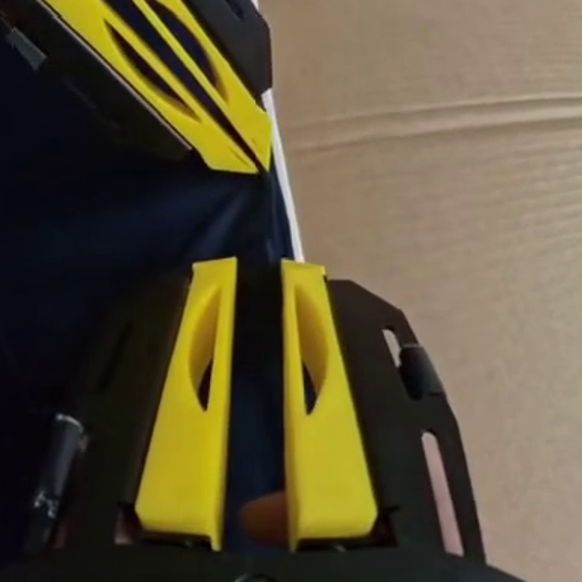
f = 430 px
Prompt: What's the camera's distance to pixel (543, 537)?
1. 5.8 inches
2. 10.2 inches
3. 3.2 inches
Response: 2. 10.2 inches

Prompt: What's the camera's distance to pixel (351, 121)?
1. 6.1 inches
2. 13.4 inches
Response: 2. 13.4 inches

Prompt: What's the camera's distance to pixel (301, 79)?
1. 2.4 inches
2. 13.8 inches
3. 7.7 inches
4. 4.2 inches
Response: 2. 13.8 inches

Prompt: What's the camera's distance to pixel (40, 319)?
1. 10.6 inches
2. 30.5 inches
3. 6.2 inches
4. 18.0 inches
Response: 1. 10.6 inches

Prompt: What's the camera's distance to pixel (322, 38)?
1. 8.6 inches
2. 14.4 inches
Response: 2. 14.4 inches

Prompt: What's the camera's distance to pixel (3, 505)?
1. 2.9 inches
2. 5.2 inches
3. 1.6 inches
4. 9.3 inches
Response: 4. 9.3 inches

